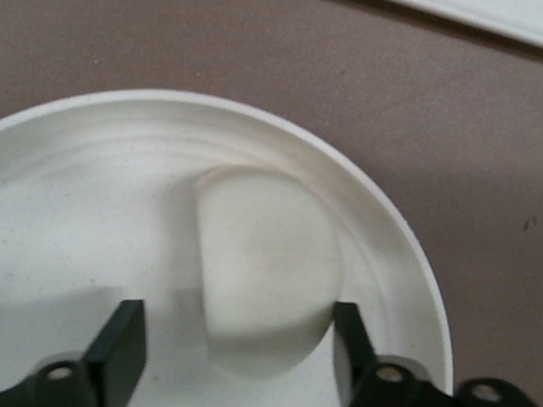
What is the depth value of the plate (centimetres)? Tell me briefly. The scene depth at the plate is 16.1 centimeters.
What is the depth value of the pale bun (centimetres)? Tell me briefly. The scene depth at the pale bun is 14.2 centimeters.
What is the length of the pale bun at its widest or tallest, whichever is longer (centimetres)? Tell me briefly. Physically, the pale bun is about 5.8 centimeters in length.
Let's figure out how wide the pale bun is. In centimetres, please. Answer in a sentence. A grasp on the pale bun requires a jaw opening of about 4.0 centimeters.
